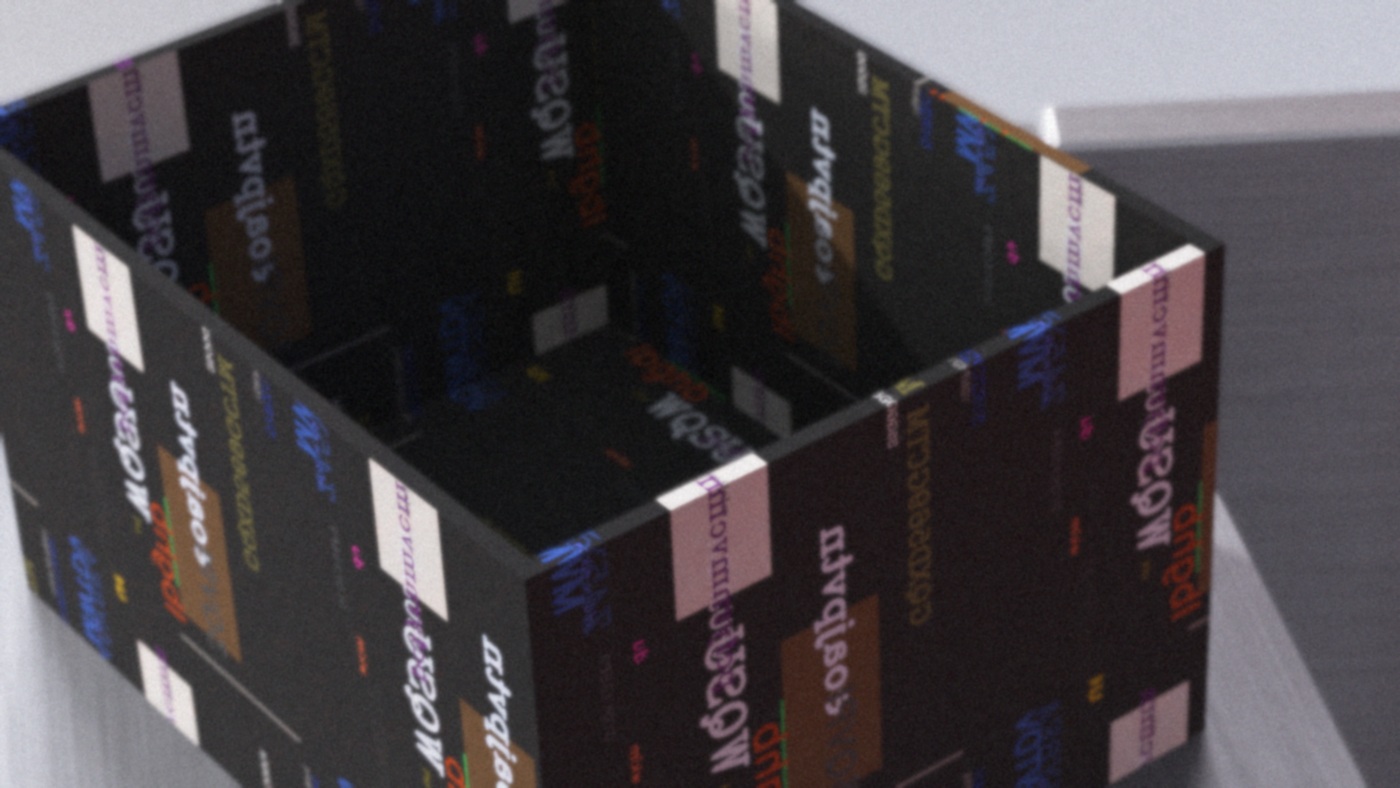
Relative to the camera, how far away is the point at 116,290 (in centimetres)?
46.6

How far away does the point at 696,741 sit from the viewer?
17.08 inches

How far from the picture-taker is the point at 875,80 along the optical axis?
0.497m

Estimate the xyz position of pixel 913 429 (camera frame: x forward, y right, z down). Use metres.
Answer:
(0.434, 0.024, 0.004)

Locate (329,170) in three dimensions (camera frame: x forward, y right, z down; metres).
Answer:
(0.531, -0.052, -0.031)

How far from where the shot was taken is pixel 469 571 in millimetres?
415

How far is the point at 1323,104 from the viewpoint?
0.630 meters

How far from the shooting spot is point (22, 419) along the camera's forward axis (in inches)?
20.07

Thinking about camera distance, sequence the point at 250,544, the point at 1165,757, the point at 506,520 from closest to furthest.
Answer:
the point at 250,544
the point at 1165,757
the point at 506,520

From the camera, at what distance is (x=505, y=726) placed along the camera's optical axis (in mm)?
423

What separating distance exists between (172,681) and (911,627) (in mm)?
108

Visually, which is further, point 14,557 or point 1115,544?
point 14,557

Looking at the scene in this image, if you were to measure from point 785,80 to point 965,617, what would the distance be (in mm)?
93

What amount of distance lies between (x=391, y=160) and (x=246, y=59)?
0.105 feet

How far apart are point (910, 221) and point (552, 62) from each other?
7.1 cm

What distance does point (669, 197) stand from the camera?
0.551 metres

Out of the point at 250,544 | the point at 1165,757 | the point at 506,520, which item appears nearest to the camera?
the point at 250,544

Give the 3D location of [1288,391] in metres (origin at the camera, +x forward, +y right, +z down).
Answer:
(0.650, 0.100, 0.000)

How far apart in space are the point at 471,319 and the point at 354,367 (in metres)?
0.021

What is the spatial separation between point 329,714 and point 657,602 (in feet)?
0.199

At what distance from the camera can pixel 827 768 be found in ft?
1.479

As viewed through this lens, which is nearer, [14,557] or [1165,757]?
[1165,757]
